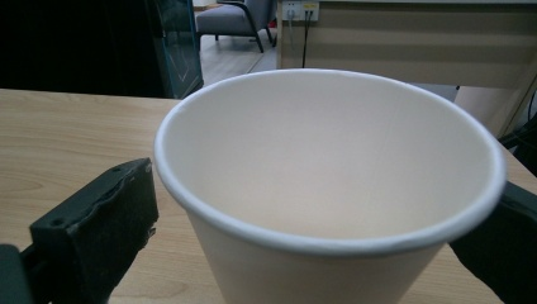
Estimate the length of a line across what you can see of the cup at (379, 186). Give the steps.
True span ≈ 6.0 cm
Opposite edges: (166, 186), (502, 186)
Apparent span = 502 - 166 = 336 px
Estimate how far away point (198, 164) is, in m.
0.095
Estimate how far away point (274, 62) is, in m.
2.846
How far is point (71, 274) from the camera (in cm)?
5.7
